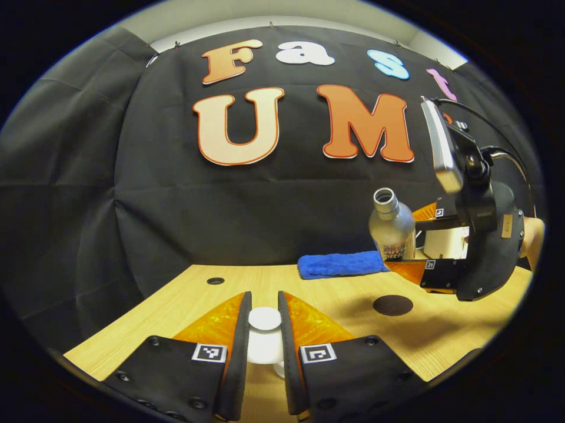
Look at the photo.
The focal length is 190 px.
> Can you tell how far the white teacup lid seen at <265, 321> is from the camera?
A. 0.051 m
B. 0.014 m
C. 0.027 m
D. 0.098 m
D
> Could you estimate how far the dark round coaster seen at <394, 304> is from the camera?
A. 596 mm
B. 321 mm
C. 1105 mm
B
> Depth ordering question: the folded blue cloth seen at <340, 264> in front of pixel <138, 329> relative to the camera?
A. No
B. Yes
A
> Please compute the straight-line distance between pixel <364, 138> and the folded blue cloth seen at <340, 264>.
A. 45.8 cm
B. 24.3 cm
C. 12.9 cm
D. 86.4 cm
A
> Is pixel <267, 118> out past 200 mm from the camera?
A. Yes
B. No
A
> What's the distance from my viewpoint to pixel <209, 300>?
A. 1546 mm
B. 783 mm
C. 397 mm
C
